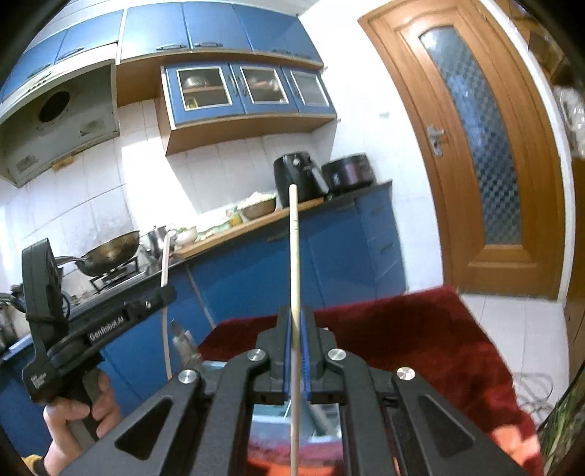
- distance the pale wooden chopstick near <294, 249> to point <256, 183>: 126cm
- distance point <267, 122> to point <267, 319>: 106cm
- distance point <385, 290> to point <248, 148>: 122cm
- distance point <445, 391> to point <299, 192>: 106cm
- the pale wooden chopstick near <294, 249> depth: 14cm
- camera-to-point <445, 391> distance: 18cm
